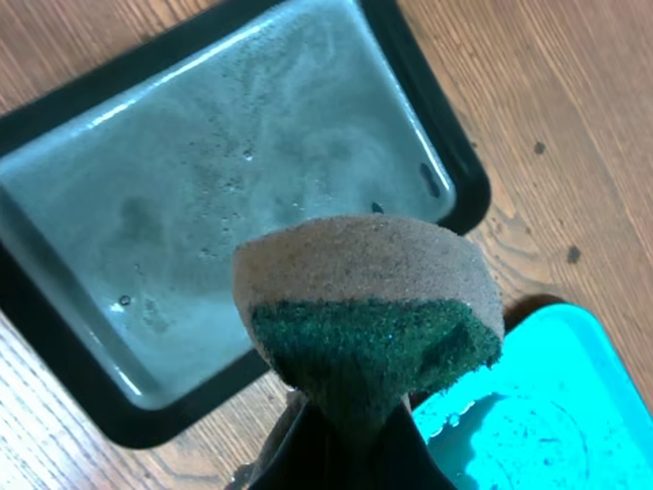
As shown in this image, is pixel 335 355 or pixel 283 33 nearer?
pixel 335 355

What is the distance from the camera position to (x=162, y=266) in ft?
0.905

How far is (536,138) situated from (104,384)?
0.338 metres

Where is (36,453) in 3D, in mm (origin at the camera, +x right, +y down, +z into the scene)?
(-175, 127, 275)

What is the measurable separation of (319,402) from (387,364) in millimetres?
14

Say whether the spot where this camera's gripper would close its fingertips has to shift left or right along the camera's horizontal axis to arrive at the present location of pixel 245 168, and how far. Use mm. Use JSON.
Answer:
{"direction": "left", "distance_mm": 55}

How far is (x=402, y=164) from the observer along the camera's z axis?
11.82 inches

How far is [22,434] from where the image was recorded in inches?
10.74

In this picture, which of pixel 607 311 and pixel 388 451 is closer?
pixel 388 451

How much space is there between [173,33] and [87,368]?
0.192m

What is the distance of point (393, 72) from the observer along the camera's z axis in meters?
0.291

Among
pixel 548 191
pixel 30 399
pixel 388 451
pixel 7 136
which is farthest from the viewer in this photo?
pixel 548 191

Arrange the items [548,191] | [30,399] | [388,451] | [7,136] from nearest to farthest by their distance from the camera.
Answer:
[388,451]
[7,136]
[30,399]
[548,191]

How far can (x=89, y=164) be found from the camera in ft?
0.865

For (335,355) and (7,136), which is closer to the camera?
(335,355)

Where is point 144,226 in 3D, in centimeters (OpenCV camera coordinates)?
(-10.9, -1.1, 27.2)

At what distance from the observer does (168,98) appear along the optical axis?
26.9cm

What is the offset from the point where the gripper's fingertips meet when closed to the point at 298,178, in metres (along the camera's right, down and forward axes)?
(-0.022, -0.077, 0.193)

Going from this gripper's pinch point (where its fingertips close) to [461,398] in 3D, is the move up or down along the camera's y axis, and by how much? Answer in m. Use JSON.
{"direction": "down", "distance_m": 0.081}

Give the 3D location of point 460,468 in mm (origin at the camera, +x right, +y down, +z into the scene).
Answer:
(102, 171, 329)

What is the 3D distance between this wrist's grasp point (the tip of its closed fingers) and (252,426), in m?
0.230

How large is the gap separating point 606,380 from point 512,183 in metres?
0.182

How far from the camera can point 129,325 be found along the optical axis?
27.5 centimetres

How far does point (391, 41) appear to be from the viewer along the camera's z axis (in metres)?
0.278

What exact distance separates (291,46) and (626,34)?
268 mm

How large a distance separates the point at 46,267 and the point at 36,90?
102 millimetres

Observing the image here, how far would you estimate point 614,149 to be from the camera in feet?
1.115
